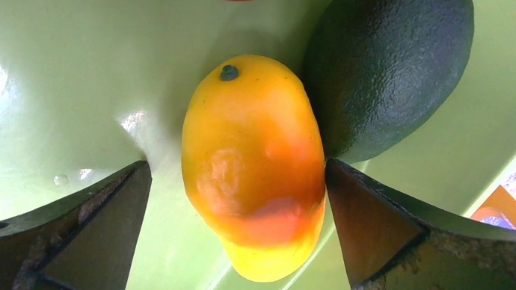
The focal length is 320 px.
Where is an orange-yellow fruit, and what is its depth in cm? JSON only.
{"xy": [252, 158], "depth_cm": 10.7}
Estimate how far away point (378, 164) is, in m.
0.165
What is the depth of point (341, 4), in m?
0.123
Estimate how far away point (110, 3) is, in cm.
10.9
